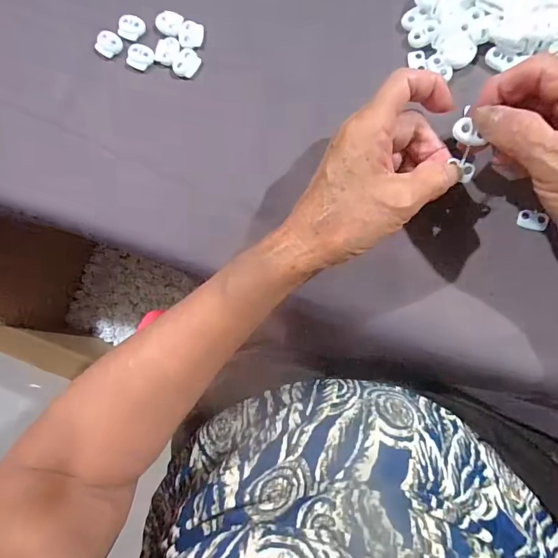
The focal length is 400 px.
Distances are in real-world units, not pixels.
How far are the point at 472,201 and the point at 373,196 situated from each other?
0.350 ft

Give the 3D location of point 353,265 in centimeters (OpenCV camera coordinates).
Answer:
(5.3, -1.0, 28.5)

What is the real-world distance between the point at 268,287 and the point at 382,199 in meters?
0.08

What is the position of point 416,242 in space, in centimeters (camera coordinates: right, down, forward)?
(9.8, -2.6, 28.5)

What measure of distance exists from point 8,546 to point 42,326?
72.2 centimetres

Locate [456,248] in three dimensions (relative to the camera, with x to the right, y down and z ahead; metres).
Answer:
(0.125, -0.021, 0.283)

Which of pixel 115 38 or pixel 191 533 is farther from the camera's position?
pixel 115 38

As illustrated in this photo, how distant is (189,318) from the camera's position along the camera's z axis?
24.0 cm

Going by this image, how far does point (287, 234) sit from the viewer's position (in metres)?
0.23

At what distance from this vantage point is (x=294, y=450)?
281 mm

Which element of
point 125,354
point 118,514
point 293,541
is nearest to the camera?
point 293,541

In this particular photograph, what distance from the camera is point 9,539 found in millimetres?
212

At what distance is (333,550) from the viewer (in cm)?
20.0

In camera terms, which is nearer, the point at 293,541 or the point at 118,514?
the point at 293,541

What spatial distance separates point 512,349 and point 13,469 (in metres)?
0.32

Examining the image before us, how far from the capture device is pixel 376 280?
0.934 feet

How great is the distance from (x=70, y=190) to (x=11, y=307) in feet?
0.86

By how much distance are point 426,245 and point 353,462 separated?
0.15 m

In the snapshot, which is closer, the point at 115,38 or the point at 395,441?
the point at 395,441

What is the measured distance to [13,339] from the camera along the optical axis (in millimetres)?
637

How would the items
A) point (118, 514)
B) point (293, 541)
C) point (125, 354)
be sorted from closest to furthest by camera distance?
point (293, 541), point (125, 354), point (118, 514)

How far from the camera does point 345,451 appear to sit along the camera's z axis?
26.8 centimetres

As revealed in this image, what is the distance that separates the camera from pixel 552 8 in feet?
0.89
